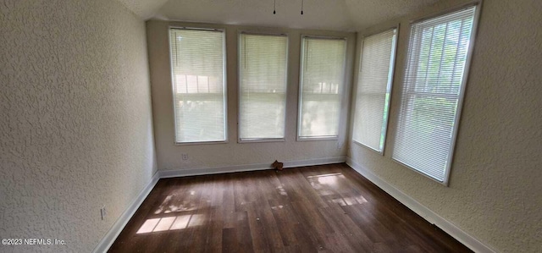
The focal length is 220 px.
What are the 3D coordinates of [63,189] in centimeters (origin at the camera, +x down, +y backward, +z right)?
(40, -141, -132)

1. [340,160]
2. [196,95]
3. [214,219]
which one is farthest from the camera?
[340,160]

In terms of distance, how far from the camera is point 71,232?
1.48m

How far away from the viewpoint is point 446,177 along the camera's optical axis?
2.12 m

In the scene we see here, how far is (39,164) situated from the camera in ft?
4.06

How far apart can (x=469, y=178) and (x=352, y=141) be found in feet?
5.95

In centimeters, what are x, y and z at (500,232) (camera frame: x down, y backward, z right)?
(84, -174, 181)

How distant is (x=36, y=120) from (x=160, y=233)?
4.46 ft

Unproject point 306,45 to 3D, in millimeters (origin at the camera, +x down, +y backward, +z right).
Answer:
(-1227, -3332, 530)

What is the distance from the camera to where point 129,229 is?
2.11 meters

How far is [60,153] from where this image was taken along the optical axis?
1.38 m

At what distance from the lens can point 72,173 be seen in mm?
1480

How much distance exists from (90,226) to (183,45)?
2250mm

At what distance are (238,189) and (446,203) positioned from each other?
2303mm

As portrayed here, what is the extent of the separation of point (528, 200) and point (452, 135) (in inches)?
26.4

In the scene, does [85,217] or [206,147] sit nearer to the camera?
[85,217]

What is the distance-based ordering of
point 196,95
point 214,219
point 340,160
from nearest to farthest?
1. point 214,219
2. point 196,95
3. point 340,160

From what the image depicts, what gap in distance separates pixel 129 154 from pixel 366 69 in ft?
10.6

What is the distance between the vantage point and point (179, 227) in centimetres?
215

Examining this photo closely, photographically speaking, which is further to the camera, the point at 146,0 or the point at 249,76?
the point at 249,76

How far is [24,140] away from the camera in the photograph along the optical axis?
115 cm

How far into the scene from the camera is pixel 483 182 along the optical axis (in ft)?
6.06

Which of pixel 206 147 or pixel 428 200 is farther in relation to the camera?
pixel 206 147
